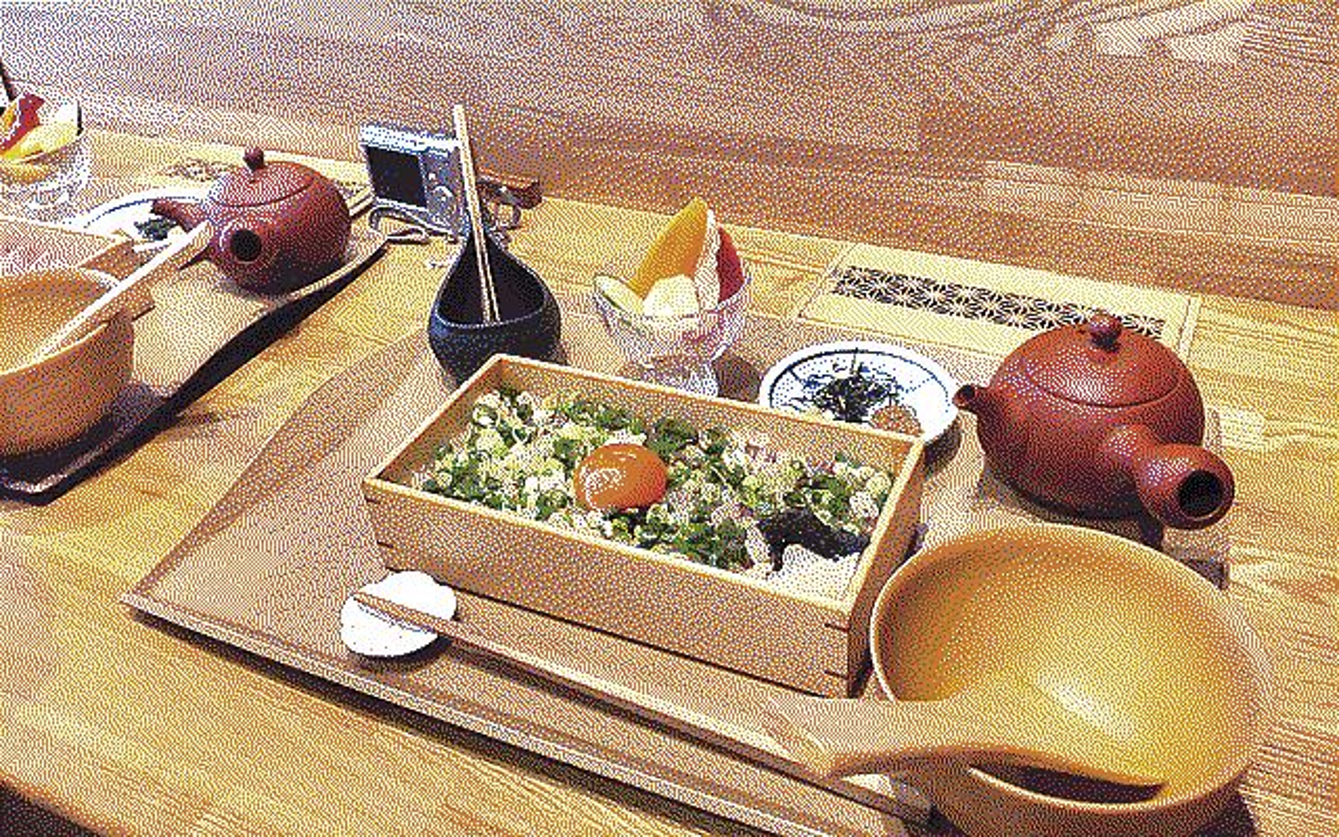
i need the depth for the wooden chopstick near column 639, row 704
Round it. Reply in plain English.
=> Measured from the camera, the wooden chopstick near column 639, row 704 is 61 cm away.
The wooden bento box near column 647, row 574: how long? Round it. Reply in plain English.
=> The real-world length of the wooden bento box near column 647, row 574 comes to approximately 21 cm.
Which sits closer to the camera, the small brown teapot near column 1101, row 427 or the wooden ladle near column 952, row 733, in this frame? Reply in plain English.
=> When the small brown teapot near column 1101, row 427 and the wooden ladle near column 952, row 733 are compared by distance to the camera, the closer is the wooden ladle.
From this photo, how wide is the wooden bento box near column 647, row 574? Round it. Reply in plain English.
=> In reality, the wooden bento box near column 647, row 574 is 10 cm wide.
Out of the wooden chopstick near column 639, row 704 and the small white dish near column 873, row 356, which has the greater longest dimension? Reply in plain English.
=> Regardless of how they appear in the image, the bigger of the wooden chopstick near column 639, row 704 and the small white dish near column 873, row 356 is the wooden chopstick.
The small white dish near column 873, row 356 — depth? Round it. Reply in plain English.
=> Looking through the camera, the small white dish near column 873, row 356 is about 81 cm away.
